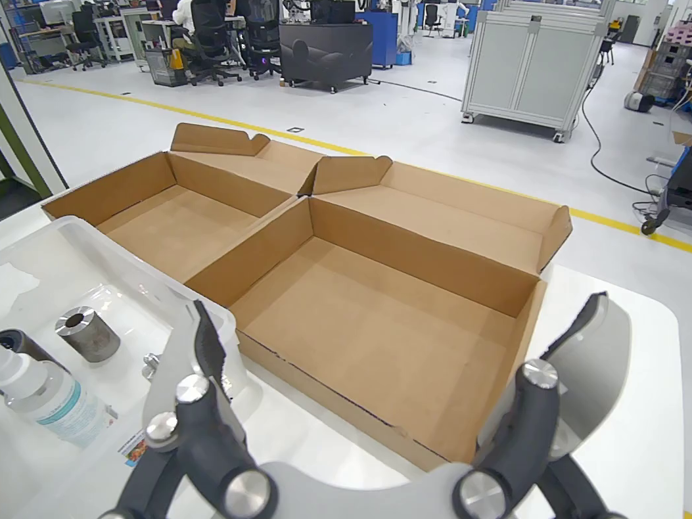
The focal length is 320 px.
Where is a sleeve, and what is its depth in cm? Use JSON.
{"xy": [88, 334], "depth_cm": 31.0}
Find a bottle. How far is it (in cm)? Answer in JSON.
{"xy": [42, 394], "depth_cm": 22.0}
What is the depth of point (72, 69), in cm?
479.9
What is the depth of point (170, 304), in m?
0.315
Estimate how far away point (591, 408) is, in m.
0.083
